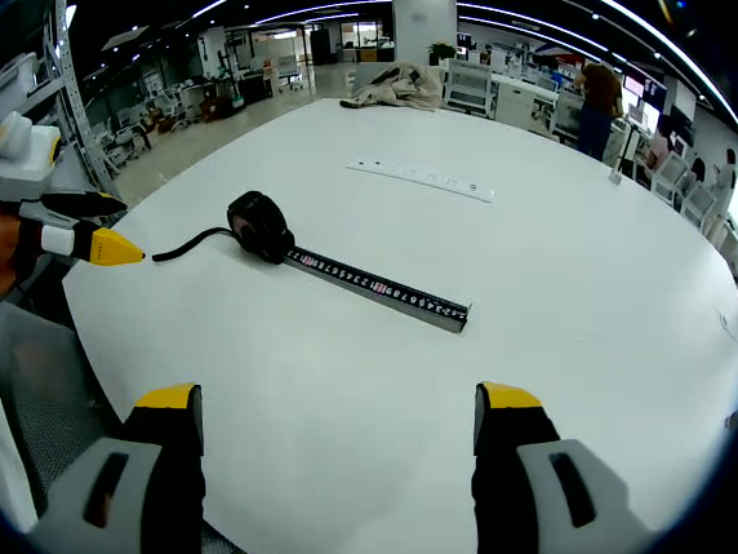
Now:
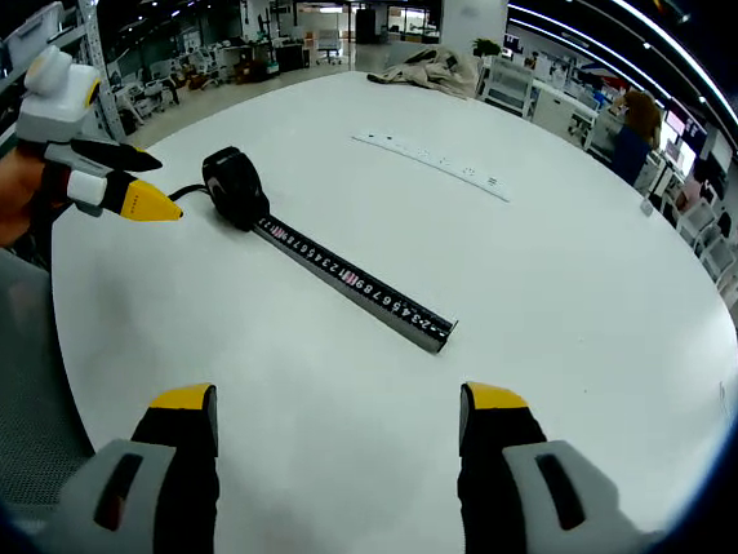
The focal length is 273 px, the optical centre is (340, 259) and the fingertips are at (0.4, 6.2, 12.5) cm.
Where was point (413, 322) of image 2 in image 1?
[437, 312]
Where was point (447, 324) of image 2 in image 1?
[463, 308]
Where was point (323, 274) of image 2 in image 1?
[356, 288]
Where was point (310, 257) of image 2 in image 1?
[342, 277]
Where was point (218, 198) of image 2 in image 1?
[247, 237]
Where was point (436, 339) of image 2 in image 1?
[458, 321]
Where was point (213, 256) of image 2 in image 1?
[251, 289]
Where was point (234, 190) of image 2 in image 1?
[262, 229]
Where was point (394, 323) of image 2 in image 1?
[422, 316]
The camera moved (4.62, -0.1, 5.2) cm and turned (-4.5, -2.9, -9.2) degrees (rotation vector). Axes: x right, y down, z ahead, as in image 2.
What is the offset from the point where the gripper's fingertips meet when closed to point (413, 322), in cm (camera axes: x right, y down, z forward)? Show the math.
In image 1: (437, 312)
Lens distortion: too large to triangulate
Depth ~ 21.5 cm
Right of the camera ~ 6.0 cm
Down from the camera ~ 5.1 cm
Offset = (right, down, depth) - fingertips = (6.0, 5.1, 21.5) - (0.4, 6.2, 12.5) = (5.6, -1.1, 9.0) cm
If I closed now, would that point be between the fingertips? no
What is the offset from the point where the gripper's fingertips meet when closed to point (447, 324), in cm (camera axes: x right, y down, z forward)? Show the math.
In image 1: (463, 308)
Lens distortion: too large to triangulate
Depth ~ 20.9 cm
Right of the camera ~ 8.8 cm
Down from the camera ~ 5.4 cm
Offset = (right, down, depth) - fingertips = (8.8, 5.4, 20.9) - (0.4, 6.2, 12.5) = (8.4, -0.8, 8.4) cm
If I closed now, would that point be between the fingertips? no
